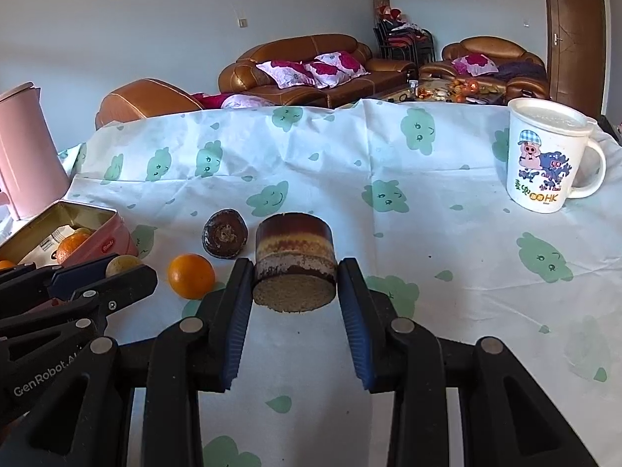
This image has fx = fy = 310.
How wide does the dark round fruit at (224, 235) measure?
I'd estimate 1.5 in.
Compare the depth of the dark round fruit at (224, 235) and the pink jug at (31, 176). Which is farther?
Farther: the pink jug
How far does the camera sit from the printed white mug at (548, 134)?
The depth is 7.7 in.
